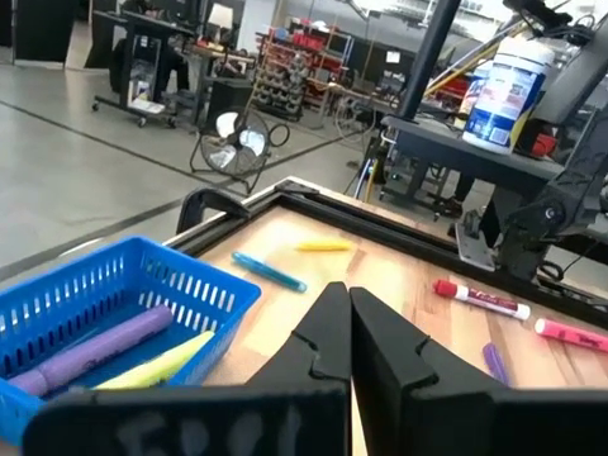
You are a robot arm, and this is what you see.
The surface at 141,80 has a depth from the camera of 3.870 m.
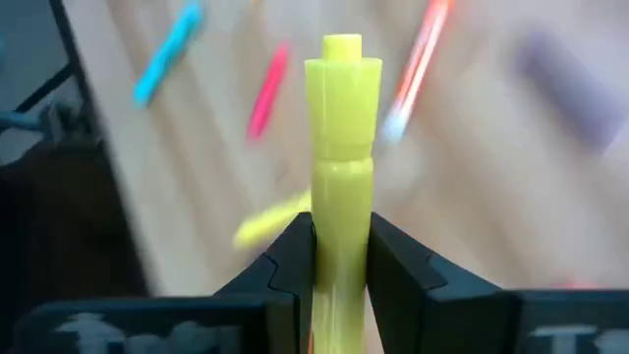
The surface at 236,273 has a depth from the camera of 0.311 m.
